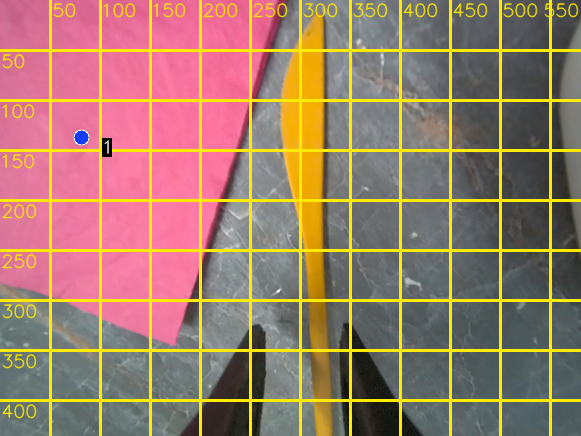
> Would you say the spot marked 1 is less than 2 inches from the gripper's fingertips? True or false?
False
